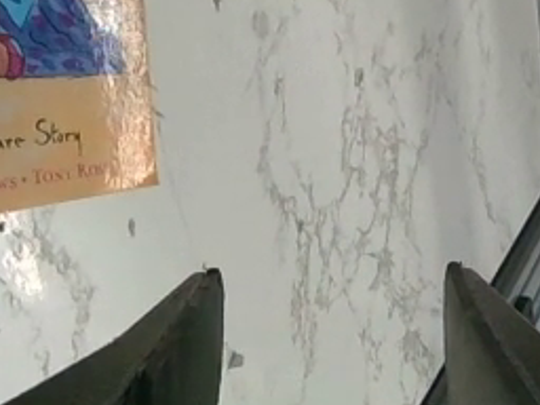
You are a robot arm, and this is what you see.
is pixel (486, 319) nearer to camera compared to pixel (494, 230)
yep
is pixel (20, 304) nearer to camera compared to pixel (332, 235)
yep
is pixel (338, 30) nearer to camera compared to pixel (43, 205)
nope
